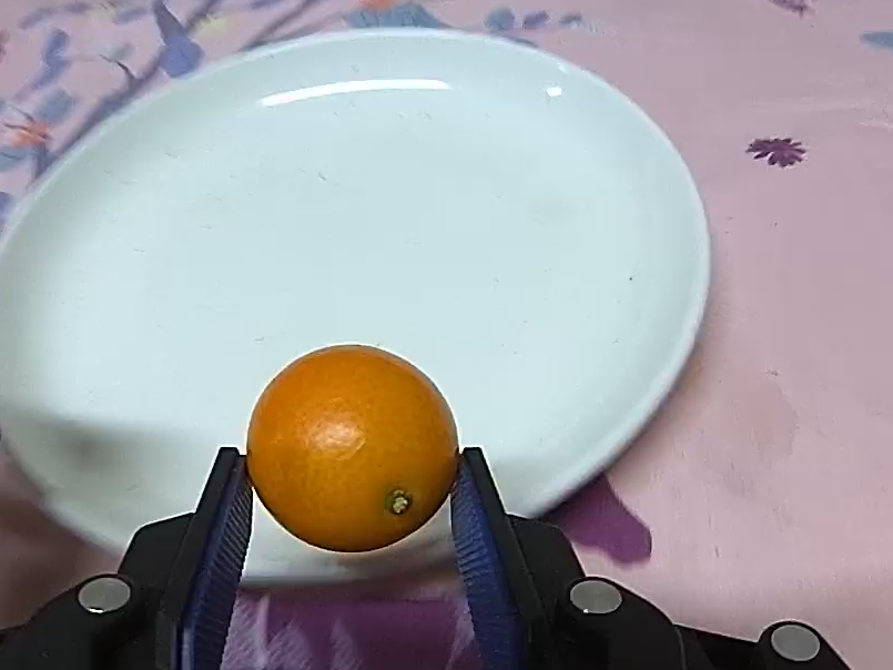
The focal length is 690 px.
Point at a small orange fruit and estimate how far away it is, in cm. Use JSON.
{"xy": [351, 433], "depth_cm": 10.5}
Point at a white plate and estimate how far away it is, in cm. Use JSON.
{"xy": [468, 207], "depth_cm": 25.5}
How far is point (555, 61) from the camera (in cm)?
26.7
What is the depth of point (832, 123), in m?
0.247
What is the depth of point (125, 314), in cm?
24.9
